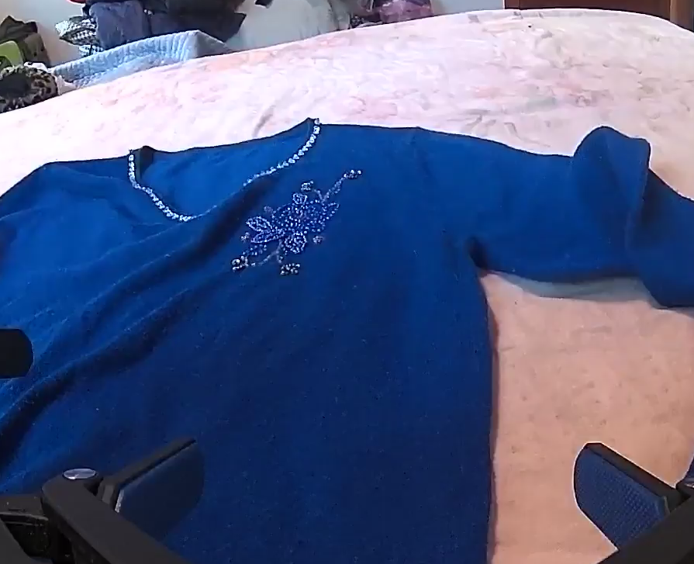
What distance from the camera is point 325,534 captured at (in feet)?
0.59

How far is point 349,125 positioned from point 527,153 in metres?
0.15

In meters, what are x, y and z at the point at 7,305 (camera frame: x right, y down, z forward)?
(-0.230, 0.013, 0.340)

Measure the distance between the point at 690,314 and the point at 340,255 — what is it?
185 mm

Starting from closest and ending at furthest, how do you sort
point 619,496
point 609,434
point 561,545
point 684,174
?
point 619,496
point 561,545
point 609,434
point 684,174

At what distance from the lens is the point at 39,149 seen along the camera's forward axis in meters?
0.62

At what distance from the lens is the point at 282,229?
354mm

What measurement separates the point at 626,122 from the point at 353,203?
23.3 cm

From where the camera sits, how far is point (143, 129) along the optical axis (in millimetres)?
592

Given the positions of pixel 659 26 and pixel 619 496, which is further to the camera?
pixel 659 26

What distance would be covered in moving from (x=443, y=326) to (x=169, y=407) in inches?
4.96

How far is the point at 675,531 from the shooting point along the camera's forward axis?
0.06 metres

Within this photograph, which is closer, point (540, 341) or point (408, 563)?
point (408, 563)

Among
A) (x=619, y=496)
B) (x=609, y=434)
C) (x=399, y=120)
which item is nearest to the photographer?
(x=619, y=496)

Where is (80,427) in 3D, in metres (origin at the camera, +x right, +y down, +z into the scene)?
(-0.121, 0.063, 0.234)

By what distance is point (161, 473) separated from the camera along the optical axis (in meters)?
0.10

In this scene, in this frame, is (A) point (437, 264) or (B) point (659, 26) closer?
(A) point (437, 264)

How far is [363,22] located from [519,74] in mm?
1675

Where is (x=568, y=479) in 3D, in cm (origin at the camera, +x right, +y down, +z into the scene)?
(7.7, 6.9, 18.3)

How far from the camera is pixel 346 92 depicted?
1.838 feet

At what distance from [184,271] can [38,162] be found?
384mm

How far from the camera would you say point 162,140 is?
1.804ft

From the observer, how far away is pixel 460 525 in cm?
17.3
